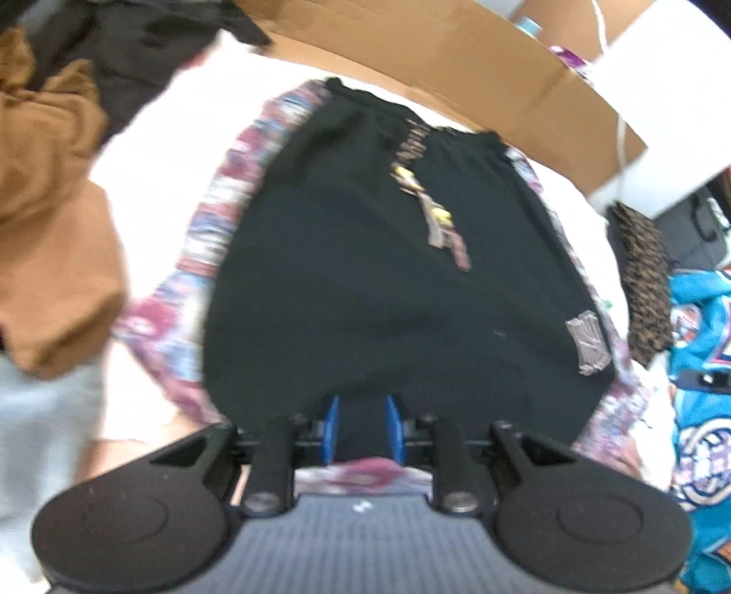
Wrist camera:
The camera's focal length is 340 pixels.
Checking: how far is the surface at column 524, row 119 from the surface at column 436, row 209 in inches? Answer: 14.5 inches
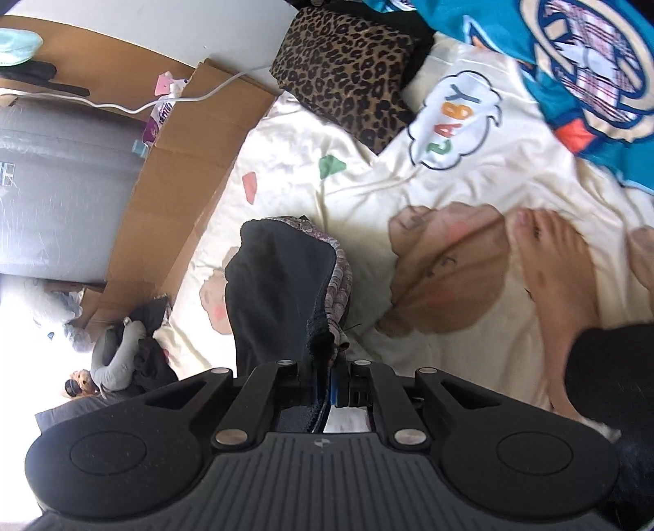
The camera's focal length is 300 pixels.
Checking: how far is the surface at column 99, row 317 from the surface at column 378, row 129 in inches? Answer: 41.1 inches
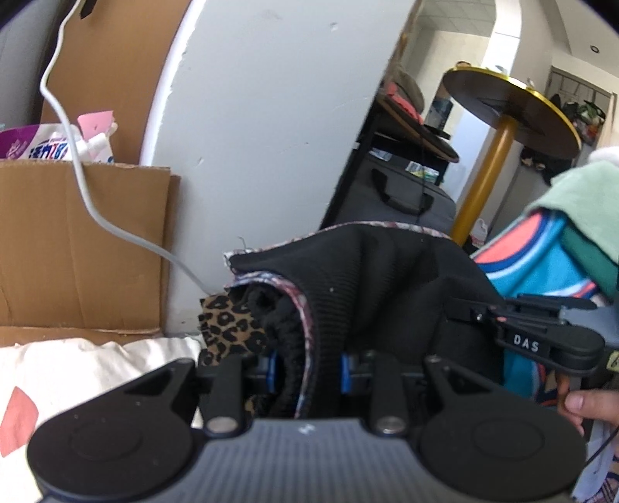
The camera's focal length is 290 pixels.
Checking: how far is the surface at column 443, row 218 from the surface at column 388, row 72 in inches? Answer: 17.3 inches
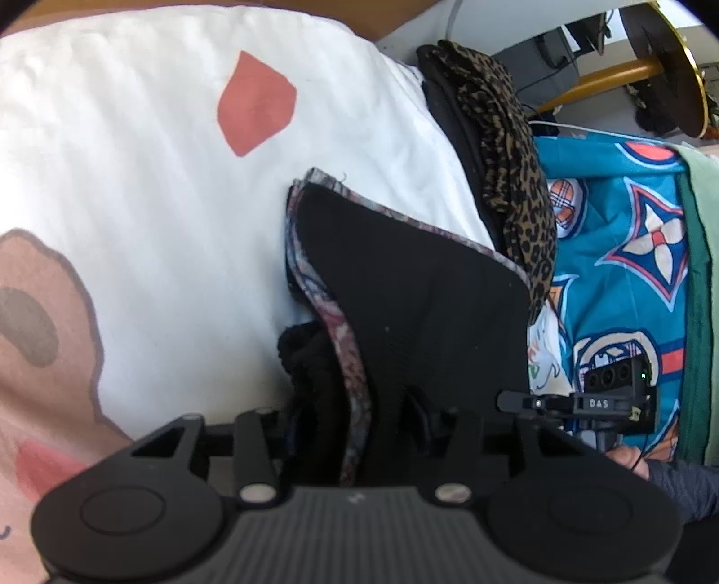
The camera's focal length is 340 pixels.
Checking: how far is the surface at column 132, row 246 from the surface at column 531, row 227 in inches? Answer: 13.0 inches
